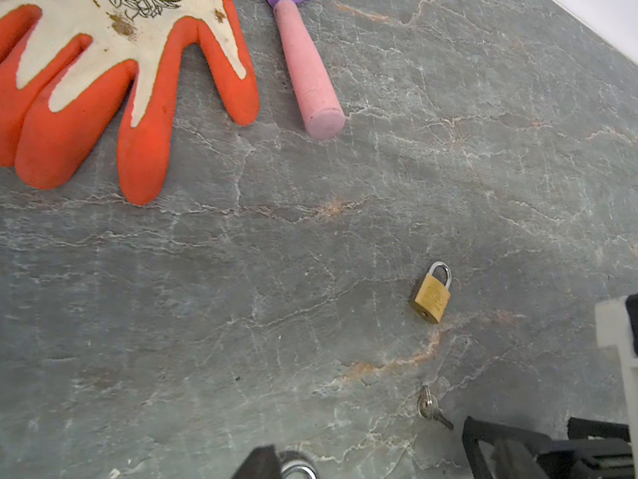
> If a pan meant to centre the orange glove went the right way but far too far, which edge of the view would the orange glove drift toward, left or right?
Right.
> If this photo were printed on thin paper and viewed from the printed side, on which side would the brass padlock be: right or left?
Right.
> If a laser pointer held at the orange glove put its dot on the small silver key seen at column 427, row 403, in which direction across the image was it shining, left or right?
Right.
